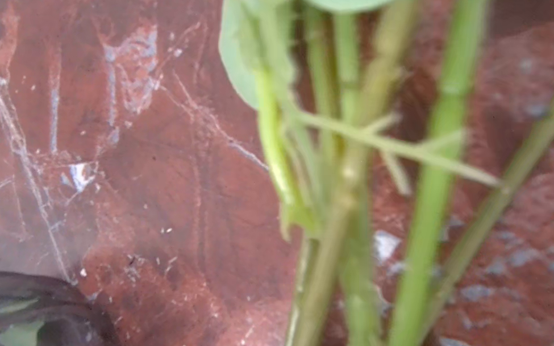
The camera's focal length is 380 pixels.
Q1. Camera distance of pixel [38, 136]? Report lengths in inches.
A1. It's about 5.8 in away.

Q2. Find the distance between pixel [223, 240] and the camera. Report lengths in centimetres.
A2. Pixel [223, 240] sits about 11.1 cm away.

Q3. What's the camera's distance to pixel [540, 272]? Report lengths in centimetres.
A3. Pixel [540, 272] sits about 8.0 cm away.

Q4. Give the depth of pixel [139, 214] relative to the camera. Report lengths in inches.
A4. The depth is 4.9 in.

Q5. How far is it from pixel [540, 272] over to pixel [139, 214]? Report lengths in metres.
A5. Somewhere around 0.110 m.

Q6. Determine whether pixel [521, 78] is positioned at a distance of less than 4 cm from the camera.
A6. No.

